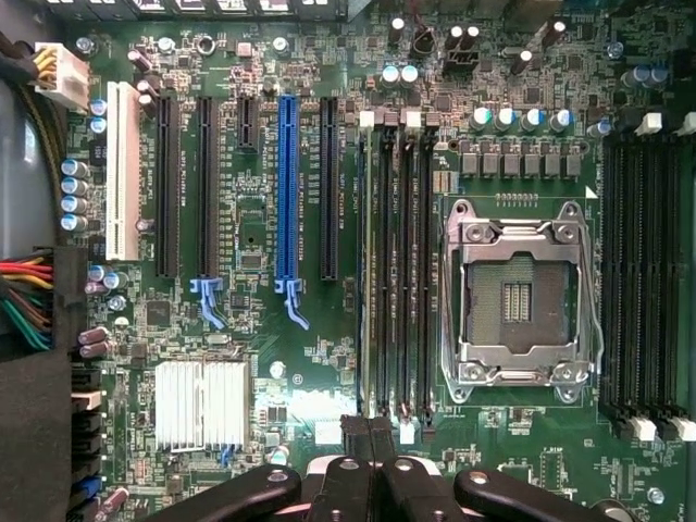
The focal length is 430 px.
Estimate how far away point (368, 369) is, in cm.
21.5
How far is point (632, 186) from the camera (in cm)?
21.5
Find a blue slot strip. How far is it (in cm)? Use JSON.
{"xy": [288, 283], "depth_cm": 20.8}
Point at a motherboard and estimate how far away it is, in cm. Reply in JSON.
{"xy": [381, 214], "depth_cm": 21.9}
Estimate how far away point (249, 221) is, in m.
0.220
